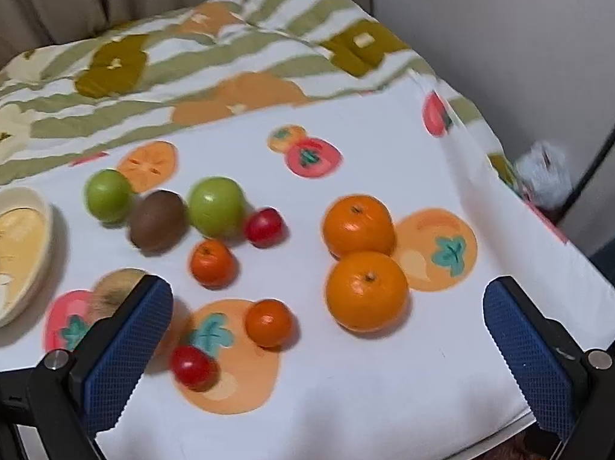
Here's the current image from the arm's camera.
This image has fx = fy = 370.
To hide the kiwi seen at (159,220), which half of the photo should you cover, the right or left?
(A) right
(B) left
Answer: (B)
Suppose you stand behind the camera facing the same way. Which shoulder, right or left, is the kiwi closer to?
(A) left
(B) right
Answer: (A)
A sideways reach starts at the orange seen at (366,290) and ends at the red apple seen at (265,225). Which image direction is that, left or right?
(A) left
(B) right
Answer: (A)
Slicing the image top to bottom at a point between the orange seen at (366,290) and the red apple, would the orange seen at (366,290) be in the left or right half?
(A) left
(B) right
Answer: (B)
